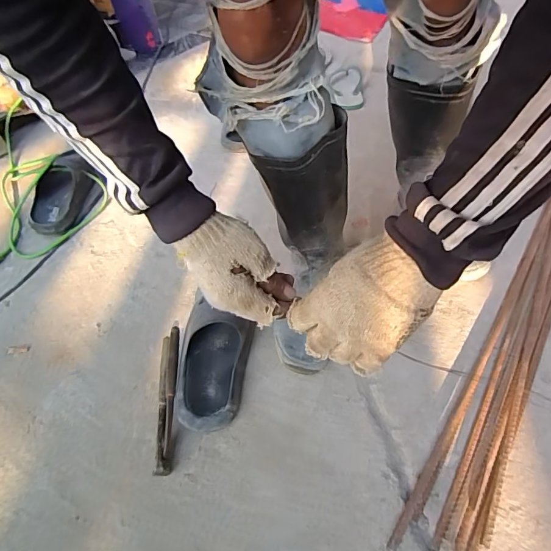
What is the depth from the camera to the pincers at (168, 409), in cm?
64.7
